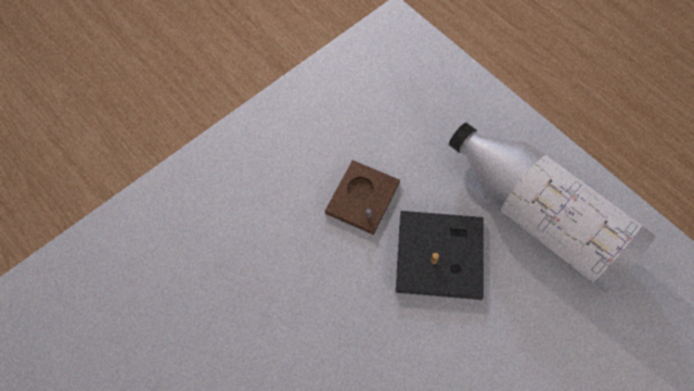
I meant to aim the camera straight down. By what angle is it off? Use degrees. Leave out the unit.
26
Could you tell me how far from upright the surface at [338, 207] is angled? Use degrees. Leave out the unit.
90
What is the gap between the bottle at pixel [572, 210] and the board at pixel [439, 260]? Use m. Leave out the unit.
0.016
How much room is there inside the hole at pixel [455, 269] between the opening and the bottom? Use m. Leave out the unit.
0.004
